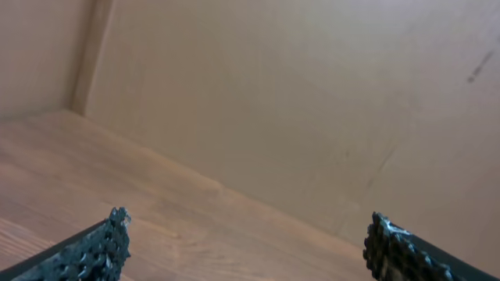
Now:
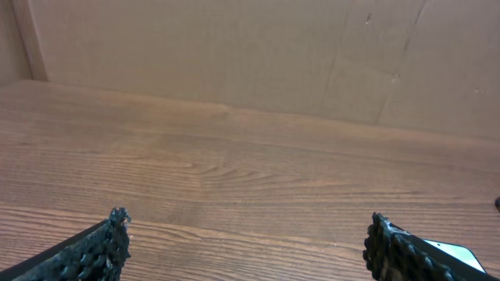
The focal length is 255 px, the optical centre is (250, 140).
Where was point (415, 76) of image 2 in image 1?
[373, 207]
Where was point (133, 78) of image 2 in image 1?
[153, 137]
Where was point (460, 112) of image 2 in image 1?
hidden
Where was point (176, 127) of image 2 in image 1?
[174, 194]
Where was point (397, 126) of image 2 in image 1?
[352, 242]
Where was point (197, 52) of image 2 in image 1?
[210, 136]
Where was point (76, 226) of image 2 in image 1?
hidden
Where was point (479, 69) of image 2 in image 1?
[421, 218]
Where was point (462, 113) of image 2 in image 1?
hidden
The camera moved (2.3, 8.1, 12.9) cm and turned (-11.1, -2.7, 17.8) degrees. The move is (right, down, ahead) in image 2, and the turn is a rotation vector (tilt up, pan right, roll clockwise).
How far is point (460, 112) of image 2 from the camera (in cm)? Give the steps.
In image 1: hidden, so can't triangulate
Depth ≈ 60.7 cm
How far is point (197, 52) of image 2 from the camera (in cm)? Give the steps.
In image 1: (210, 136)
Lens distortion: small
Corrected for the turn = (210, 136) rotated by (11.1, 2.7, -17.8) degrees = (215, 98)
Disparity in y = 98 - 52 = 46 px
Pixels from centre = 98 - 140 = -42 px
Depth = (focal length · move down - pixels from centre · move ahead) / disparity = (255 · 8.1 - (-42) · 12.9) / 46 = (2065.5 - (-541.8)) / 46 = 2607.3 / 46 = 56.7 cm
